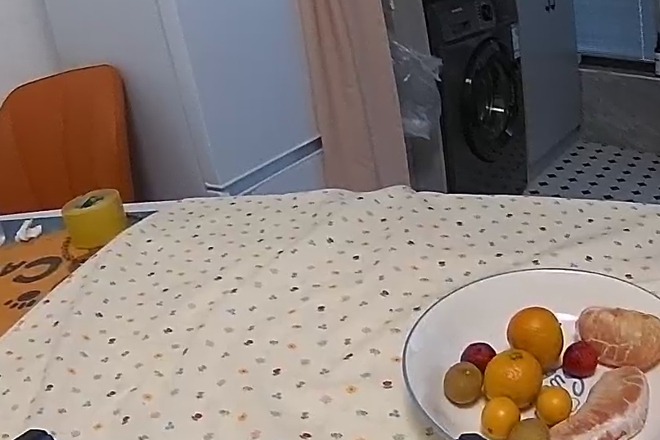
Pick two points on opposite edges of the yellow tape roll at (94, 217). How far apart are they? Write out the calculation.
Actual size ≈ 7.8 cm
Edge pixels: (67, 231), (123, 208)
Size in the image = sqrt((123 - 67)^2 + (231 - 208)^2) = 61 px
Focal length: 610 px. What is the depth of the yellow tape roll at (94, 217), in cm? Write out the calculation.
Distance = focal length * actual size / size in the image = 610 * 7.8 / 61 = 78.0 cm
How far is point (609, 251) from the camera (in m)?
0.493
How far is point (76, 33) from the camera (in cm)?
133.9
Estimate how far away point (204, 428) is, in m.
0.425
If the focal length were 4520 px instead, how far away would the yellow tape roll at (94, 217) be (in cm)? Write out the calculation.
Distance = focal length * actual size / size in the image = 4520 * 7.8 / 61 = 578.0 cm
